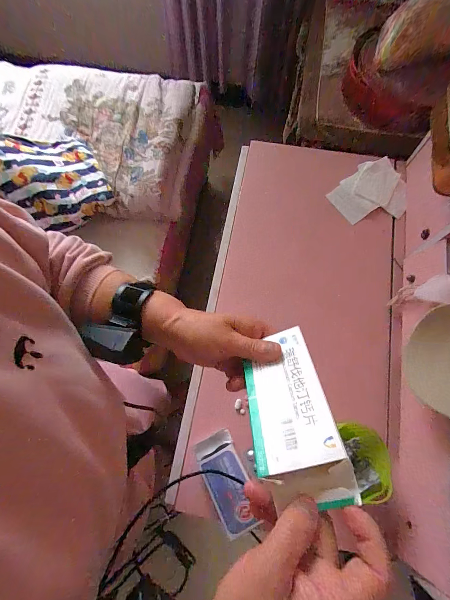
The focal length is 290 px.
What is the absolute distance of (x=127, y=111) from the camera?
848mm

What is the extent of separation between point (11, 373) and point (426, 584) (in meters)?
0.580

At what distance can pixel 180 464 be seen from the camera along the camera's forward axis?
1.653 ft

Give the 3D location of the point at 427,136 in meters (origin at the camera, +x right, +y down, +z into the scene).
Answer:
(0.432, -0.347, 0.618)

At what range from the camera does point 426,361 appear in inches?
19.75

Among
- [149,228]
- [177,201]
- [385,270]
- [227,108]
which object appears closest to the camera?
[385,270]

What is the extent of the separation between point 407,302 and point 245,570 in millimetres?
523

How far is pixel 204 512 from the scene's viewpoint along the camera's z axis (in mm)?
487

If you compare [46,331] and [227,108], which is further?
[227,108]

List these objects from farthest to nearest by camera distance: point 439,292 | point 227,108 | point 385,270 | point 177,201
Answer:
1. point 227,108
2. point 177,201
3. point 385,270
4. point 439,292

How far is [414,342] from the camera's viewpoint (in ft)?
1.693

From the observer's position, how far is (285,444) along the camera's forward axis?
22.3 centimetres

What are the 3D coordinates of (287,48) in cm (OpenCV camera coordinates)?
(16.2, -64.8, 74.8)

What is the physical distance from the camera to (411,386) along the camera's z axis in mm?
505

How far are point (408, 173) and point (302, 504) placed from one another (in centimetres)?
70.2

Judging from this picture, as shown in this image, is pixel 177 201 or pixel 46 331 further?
pixel 177 201

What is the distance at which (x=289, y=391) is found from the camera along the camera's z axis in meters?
0.256

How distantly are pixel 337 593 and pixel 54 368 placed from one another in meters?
0.243

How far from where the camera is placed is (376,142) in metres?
0.764

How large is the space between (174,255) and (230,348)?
74.8 cm

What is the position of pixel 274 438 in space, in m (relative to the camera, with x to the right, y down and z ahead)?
(0.039, 0.110, 0.230)

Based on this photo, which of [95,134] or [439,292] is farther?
[95,134]

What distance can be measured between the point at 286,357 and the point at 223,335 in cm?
6.5
